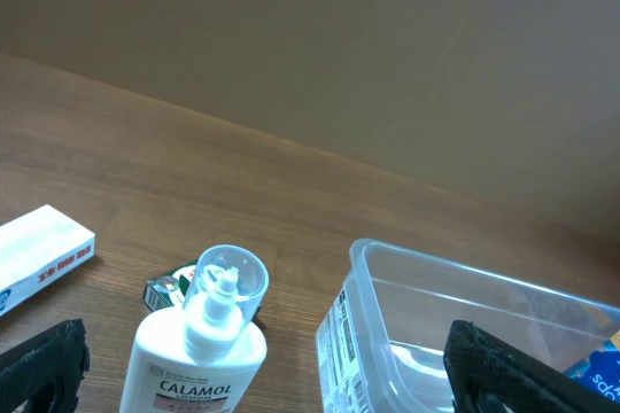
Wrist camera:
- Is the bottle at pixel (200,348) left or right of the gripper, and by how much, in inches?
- 1.1 in to the left
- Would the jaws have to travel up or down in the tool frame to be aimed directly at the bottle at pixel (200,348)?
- down
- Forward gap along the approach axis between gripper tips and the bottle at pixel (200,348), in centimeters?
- 4.1 cm
